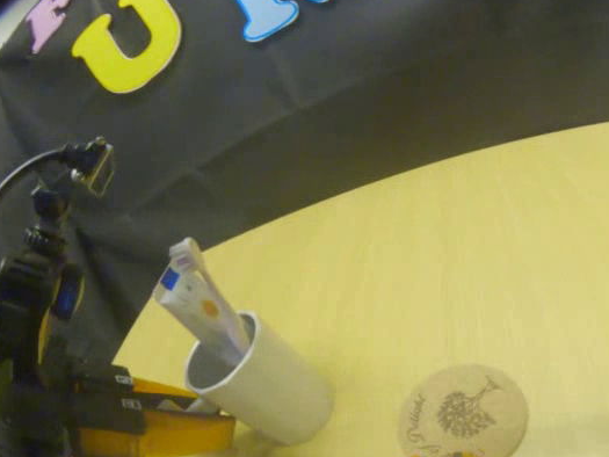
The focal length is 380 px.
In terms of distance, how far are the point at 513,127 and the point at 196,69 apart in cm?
59.7

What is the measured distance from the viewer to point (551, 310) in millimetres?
243

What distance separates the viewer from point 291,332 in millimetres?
414

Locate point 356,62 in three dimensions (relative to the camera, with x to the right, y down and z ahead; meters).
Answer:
(0.059, -0.310, 0.553)

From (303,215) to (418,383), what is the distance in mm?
496

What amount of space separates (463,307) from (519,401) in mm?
121

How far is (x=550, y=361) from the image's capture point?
0.206 meters

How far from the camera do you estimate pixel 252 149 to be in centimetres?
72.8

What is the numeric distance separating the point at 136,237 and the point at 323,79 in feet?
2.383

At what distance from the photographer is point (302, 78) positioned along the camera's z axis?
23.90 inches

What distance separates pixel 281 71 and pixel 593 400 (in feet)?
2.218

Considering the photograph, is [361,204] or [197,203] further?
[197,203]

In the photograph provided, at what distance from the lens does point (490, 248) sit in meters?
0.351

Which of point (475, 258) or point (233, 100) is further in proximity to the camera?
point (233, 100)

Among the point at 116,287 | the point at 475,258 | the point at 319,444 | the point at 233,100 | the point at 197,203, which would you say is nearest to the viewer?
the point at 319,444

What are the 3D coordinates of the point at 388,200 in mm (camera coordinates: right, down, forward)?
(129, -52, 578)

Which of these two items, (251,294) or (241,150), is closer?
(251,294)

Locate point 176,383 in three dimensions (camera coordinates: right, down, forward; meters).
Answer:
(-0.195, 0.225, 0.463)

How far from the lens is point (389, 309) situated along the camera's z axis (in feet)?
1.170

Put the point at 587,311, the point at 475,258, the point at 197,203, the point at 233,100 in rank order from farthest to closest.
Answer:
the point at 197,203, the point at 233,100, the point at 475,258, the point at 587,311

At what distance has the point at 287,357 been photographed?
272 mm

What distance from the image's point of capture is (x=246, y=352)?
0.820 feet

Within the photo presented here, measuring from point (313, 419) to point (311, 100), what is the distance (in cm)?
55.7
